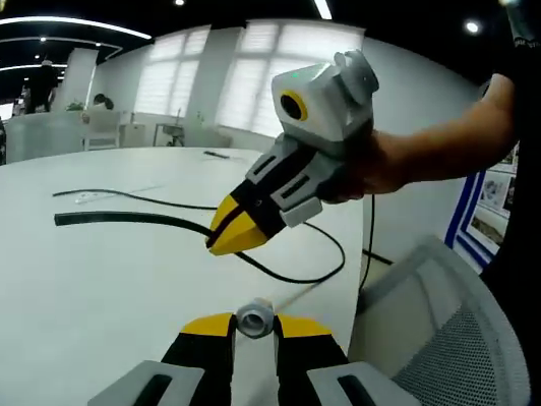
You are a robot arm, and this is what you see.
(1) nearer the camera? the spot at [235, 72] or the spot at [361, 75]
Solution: The spot at [361, 75].
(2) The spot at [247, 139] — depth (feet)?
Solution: 9.3 feet.
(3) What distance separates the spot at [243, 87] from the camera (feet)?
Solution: 8.9 feet.
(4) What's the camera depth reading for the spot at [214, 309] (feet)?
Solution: 0.8 feet.
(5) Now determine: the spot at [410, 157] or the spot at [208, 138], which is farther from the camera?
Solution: The spot at [208, 138].
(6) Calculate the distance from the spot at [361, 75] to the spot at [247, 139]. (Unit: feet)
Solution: 9.3 feet.
